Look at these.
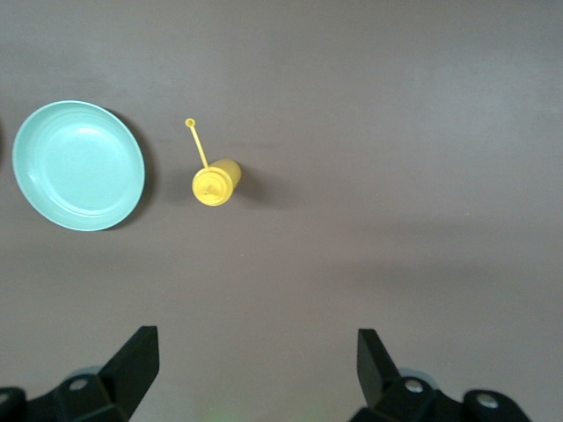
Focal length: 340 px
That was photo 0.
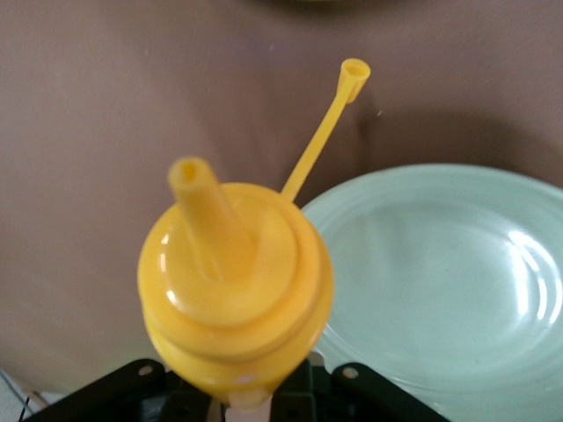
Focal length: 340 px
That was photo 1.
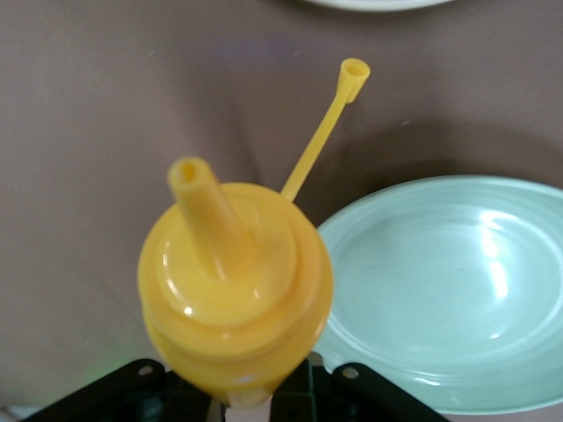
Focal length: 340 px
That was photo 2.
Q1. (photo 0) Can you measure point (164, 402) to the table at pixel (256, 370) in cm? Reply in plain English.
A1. roughly 18.8 cm

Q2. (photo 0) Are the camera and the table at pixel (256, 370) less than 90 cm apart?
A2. Yep.

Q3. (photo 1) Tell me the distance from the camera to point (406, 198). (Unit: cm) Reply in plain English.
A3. Estimated at 18.7 cm.

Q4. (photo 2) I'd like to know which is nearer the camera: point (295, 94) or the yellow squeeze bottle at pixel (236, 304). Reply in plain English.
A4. The yellow squeeze bottle at pixel (236, 304) is nearer.

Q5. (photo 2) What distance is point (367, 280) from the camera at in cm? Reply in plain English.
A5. Maybe 23.3 cm.

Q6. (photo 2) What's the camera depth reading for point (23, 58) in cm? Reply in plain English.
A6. Looks like 20.3 cm.

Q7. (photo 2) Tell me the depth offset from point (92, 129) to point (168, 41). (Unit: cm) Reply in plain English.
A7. Looks like -4.2 cm.

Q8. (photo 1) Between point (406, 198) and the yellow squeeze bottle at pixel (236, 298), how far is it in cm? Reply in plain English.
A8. 13.7 cm or so.

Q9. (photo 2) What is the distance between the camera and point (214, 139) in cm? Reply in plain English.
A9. About 20.5 cm from the camera.

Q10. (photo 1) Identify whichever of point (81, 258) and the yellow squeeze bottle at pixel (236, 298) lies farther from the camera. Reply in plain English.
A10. Point (81, 258).

